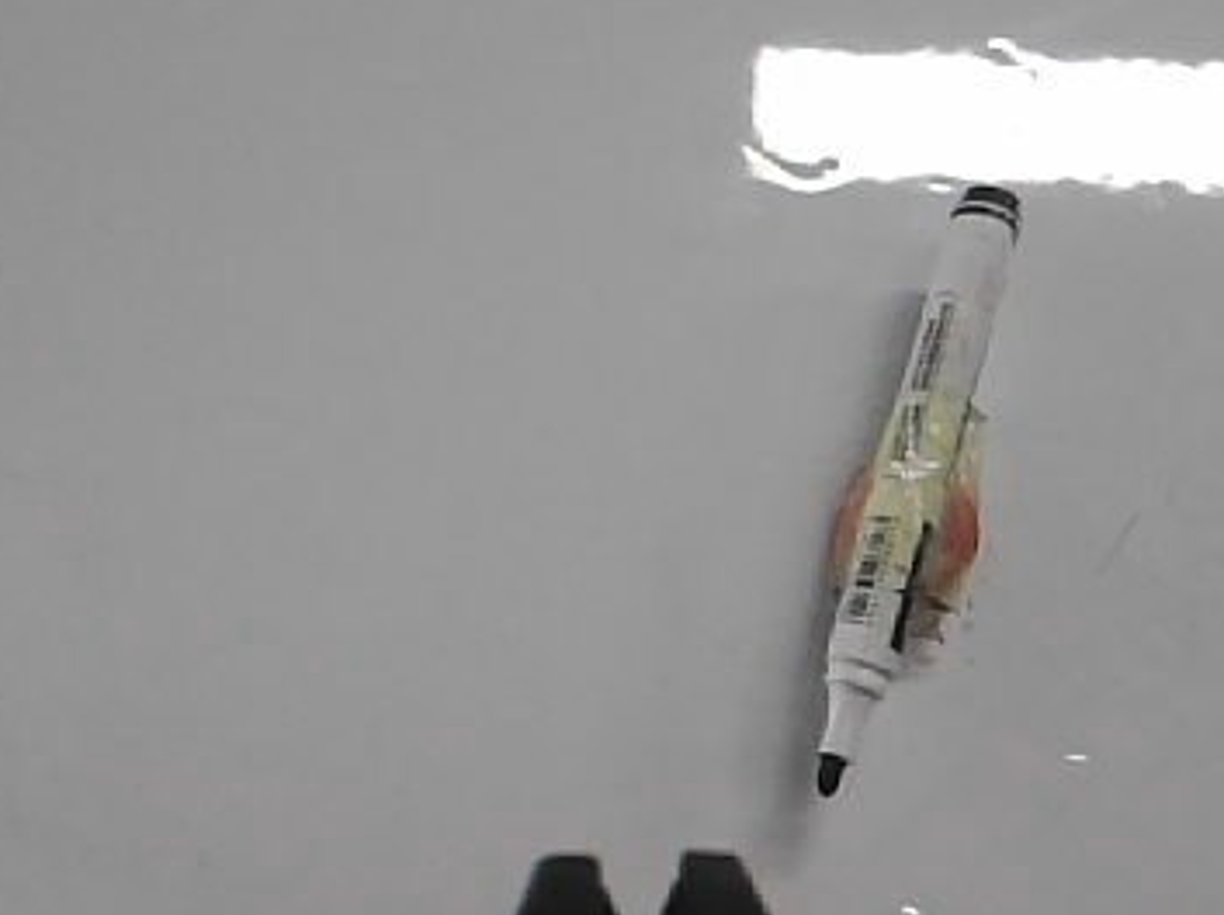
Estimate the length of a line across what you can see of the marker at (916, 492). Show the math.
Real span ≈ 2.4 cm
Opposite edges: (857, 485), (974, 500)
Span in pixels = √((974 - 857)² + (500 - 485)²) = 118 px
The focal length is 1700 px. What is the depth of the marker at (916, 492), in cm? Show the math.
Depth = focal length · real span / span in pixels = 1700 · 2.4 / 118 = 34.6 cm
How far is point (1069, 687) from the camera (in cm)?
36.0
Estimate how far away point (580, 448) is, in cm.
37.2
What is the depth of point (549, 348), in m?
0.379
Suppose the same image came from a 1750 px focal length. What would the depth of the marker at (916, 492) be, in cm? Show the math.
Depth = focal length · real span / span in pixels = 1750 · 2.4 / 118 = 35.6 cm
